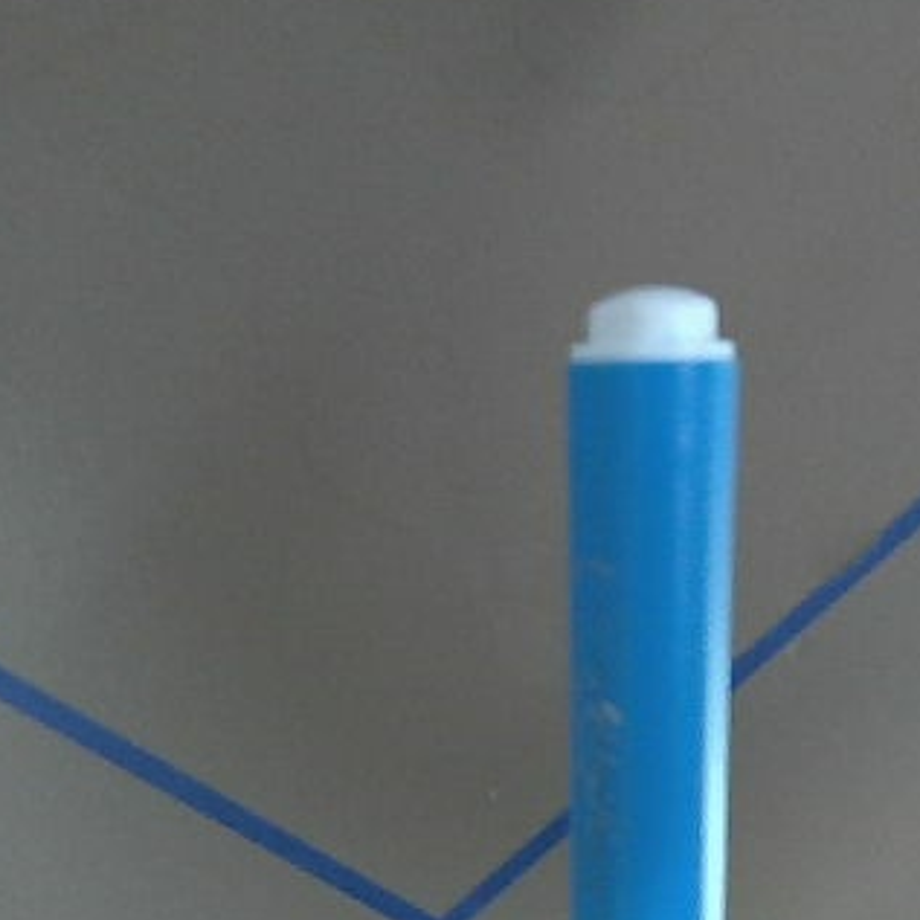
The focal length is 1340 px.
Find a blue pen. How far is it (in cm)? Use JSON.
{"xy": [654, 364], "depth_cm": 11.3}
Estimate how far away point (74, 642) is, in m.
0.404
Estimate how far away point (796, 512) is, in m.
0.441
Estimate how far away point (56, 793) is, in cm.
42.9
